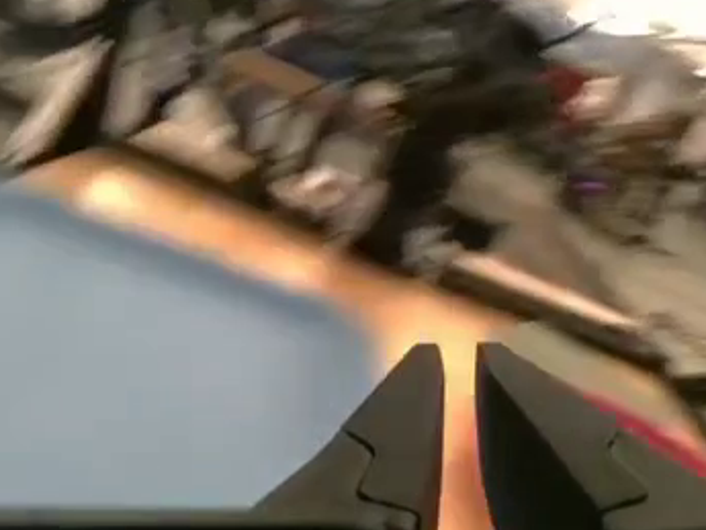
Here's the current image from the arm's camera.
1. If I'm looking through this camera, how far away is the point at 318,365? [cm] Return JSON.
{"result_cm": 47.9}
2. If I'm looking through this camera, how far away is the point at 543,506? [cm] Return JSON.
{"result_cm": 7.2}
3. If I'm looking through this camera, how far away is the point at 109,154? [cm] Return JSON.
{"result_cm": 67.3}
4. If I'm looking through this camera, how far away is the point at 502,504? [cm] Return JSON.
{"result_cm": 8.7}
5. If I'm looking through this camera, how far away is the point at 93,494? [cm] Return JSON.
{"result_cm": 30.5}
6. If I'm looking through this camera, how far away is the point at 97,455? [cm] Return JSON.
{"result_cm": 32.5}
